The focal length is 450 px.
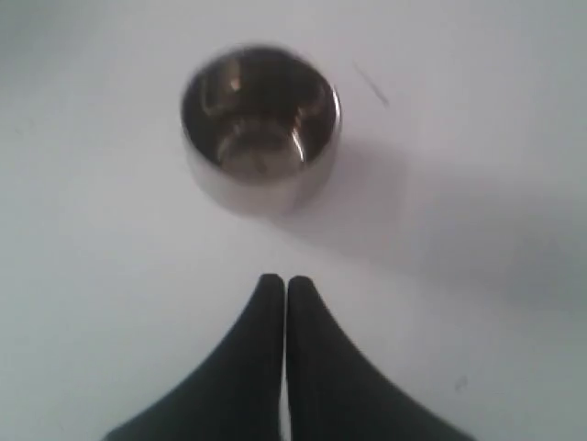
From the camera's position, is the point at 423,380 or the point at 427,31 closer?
the point at 423,380

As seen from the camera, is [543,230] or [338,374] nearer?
[338,374]

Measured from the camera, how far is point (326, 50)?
0.295 metres

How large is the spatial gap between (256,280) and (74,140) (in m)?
0.135

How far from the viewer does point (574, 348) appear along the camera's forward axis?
254mm

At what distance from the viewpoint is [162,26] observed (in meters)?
0.298

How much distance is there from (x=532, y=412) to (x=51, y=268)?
268 millimetres

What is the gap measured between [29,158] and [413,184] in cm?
22.4

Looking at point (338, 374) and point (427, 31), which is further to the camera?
point (427, 31)

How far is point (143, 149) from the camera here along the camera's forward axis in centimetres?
26.8

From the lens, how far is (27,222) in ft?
0.826

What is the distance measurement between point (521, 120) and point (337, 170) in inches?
4.72

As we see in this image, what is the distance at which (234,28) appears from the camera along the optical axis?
0.979 feet

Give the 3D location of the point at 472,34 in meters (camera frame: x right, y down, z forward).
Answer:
(0.120, -0.111, 0.303)

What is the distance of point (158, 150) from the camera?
269 mm

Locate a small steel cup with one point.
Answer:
[261, 129]

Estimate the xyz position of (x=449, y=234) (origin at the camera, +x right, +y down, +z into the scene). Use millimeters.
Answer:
(93, 19, 267)

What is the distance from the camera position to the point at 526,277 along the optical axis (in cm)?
26.4
